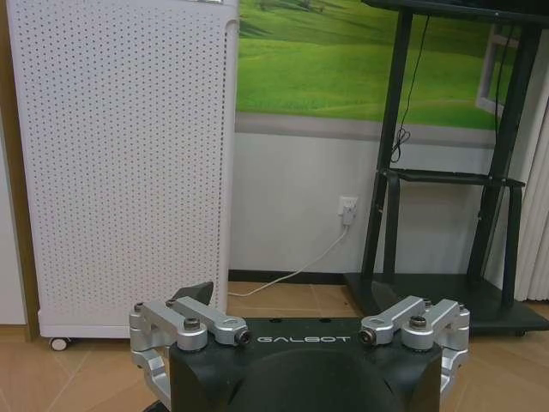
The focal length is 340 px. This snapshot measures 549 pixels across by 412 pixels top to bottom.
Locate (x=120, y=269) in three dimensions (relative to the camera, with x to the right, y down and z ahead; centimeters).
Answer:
(-46.2, 17.2, 99.1)

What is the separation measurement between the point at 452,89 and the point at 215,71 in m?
1.091

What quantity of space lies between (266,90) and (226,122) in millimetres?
548

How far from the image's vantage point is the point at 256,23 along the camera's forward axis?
132.0 cm

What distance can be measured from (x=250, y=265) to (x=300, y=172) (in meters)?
0.496

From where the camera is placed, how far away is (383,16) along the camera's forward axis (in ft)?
4.415

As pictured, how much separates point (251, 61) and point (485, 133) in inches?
42.61

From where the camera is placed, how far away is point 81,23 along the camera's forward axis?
2.687 feet

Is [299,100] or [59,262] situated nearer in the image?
[59,262]

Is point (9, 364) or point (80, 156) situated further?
point (9, 364)

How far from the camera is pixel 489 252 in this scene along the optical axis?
1.583 m

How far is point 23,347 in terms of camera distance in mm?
1050

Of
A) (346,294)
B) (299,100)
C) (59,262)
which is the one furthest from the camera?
(346,294)

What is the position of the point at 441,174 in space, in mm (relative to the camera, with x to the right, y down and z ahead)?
(658, -146, 1340)

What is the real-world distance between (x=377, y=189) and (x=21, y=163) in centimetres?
122.9

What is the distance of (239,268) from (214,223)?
65.2 cm

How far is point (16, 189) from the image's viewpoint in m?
0.953

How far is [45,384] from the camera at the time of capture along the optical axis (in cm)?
91.6

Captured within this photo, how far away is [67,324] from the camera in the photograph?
1024mm

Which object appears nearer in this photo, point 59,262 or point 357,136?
point 59,262

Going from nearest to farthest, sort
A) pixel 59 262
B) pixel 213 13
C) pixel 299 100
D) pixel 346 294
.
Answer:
1. pixel 213 13
2. pixel 59 262
3. pixel 299 100
4. pixel 346 294

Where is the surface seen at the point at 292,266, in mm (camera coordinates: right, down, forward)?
(77, 264, 1603)

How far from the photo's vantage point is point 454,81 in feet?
4.703
